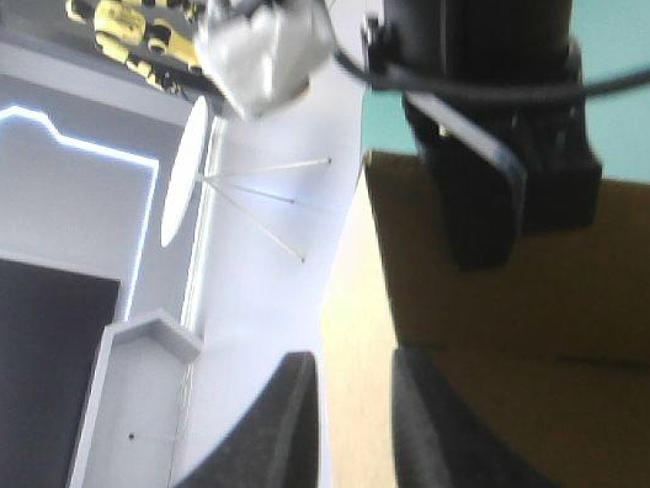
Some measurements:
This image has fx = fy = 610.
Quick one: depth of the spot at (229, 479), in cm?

7.6 centimeters

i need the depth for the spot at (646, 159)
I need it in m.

0.348 meters

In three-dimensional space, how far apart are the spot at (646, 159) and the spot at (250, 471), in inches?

13.5 inches

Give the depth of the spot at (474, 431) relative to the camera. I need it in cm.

8.5 centimeters

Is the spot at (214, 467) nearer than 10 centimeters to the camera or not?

yep

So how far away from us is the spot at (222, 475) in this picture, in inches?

3.0 inches

